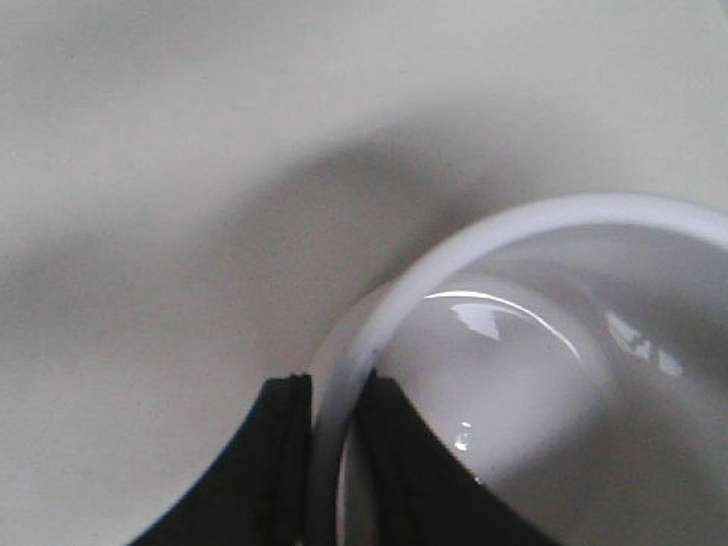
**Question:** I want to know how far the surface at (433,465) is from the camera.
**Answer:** approximately 9.1 centimeters

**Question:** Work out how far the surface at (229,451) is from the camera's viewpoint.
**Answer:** approximately 9.4 centimeters

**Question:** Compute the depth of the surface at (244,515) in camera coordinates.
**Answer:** approximately 7.8 centimeters

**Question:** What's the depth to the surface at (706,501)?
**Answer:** approximately 15.3 centimeters

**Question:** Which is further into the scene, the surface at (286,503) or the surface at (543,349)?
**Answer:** the surface at (543,349)

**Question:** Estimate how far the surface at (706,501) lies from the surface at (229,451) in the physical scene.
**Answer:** approximately 10.7 centimeters

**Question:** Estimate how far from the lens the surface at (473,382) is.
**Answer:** approximately 17.8 centimeters

